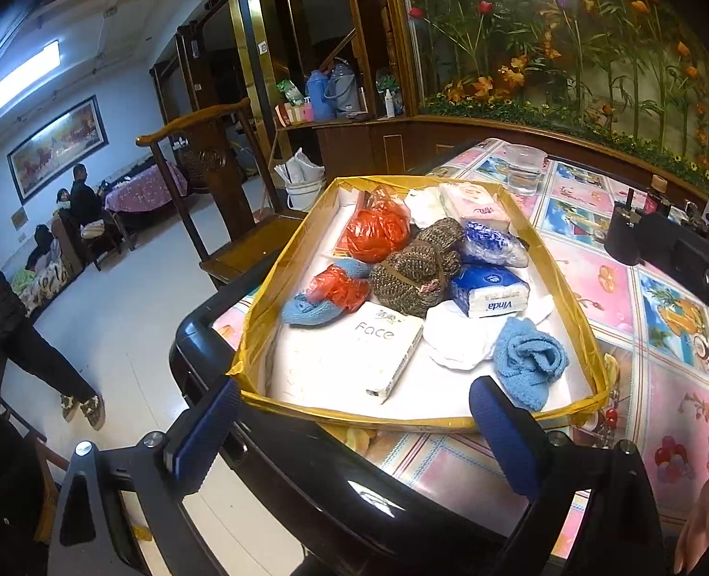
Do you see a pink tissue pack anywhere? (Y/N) Y
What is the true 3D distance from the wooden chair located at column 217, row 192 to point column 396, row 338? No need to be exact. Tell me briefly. Estimated: 95 cm.
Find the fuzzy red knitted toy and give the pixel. I can't find the fuzzy red knitted toy in this picture.
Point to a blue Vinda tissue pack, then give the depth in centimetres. column 489, row 297, 19 cm
